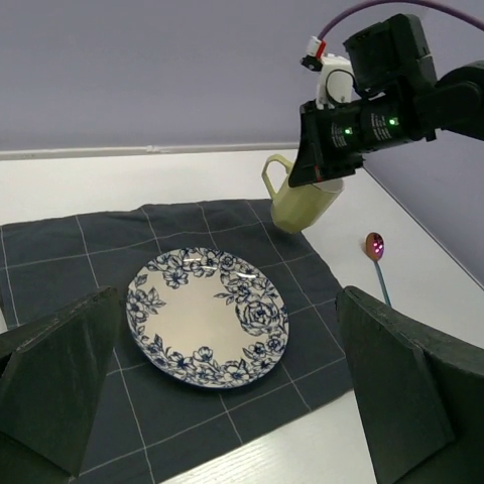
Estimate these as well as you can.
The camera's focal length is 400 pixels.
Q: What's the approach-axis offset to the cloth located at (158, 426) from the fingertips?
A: Estimated 3.3 cm.
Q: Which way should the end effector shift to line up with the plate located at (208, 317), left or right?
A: I'm going with left.
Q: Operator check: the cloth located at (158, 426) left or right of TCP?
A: Left, no doubt.
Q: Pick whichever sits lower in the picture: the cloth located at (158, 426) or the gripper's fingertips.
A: In the picture, the cloth located at (158, 426) appears lower than the gripper's fingertips.
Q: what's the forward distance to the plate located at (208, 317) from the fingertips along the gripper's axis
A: Close to 17.6 cm.
